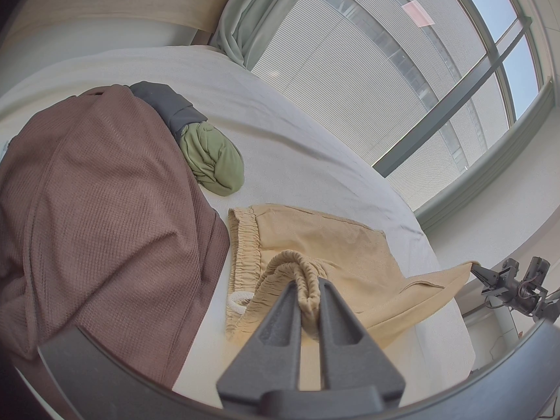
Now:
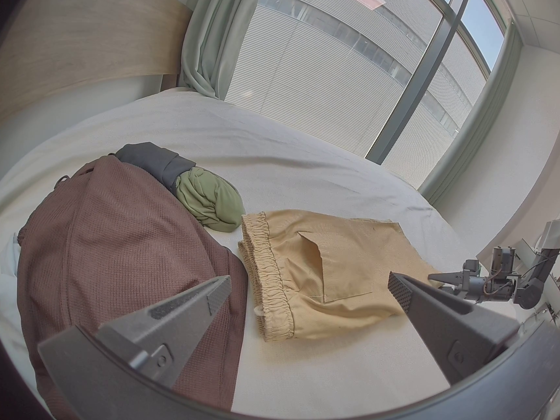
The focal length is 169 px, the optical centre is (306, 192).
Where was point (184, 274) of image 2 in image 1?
[164, 223]
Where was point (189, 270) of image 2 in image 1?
[170, 221]
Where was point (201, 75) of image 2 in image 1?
[235, 40]
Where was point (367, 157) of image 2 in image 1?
[374, 166]
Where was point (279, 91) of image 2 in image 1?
[307, 77]
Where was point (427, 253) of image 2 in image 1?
[409, 274]
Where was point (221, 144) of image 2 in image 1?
[237, 110]
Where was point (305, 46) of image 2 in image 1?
[345, 41]
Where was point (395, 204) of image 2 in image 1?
[390, 218]
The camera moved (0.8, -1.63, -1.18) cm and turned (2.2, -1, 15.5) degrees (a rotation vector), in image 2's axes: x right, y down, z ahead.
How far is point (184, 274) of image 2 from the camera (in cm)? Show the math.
In image 1: (164, 223)
Lens distortion: too large to triangulate
Estimated depth ≈ 13.8 cm
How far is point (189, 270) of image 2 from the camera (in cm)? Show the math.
In image 1: (170, 221)
Lens distortion: too large to triangulate
Estimated depth ≈ 14.8 cm
